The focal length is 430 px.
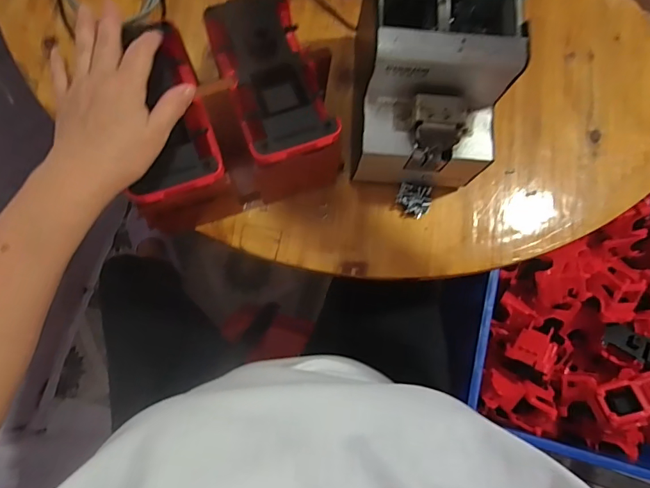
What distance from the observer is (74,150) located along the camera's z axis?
0.977ft

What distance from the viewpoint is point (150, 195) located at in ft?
1.14

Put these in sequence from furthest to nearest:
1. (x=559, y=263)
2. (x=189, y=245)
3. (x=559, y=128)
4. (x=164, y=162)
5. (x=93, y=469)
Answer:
1. (x=189, y=245)
2. (x=559, y=263)
3. (x=559, y=128)
4. (x=164, y=162)
5. (x=93, y=469)

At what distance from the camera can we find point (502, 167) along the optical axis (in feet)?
1.59

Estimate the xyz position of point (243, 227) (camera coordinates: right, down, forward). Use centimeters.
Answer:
(-8.8, -1.8, 45.4)

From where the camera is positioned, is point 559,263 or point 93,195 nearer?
point 93,195

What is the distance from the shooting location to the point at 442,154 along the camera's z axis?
407 mm

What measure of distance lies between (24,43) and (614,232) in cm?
101.7

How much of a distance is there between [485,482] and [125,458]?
0.587ft

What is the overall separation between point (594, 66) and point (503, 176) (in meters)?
0.19

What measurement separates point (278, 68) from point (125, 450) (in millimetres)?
313

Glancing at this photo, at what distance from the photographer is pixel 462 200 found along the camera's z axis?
480 mm

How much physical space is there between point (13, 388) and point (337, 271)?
0.29 m

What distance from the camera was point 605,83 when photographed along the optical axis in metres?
0.52

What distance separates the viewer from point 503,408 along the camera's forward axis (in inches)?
34.33

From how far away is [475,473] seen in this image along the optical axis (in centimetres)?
20.9

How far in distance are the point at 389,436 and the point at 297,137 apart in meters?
0.24

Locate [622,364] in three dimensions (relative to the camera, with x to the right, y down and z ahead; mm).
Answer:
(606, 246, 887)

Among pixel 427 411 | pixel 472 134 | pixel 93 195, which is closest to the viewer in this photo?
pixel 427 411

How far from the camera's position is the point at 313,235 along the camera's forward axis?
17.93 inches

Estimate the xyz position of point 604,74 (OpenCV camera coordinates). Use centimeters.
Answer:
(33.1, -20.0, 52.0)

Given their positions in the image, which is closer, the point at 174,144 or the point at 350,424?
the point at 350,424

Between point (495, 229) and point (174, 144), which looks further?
point (495, 229)
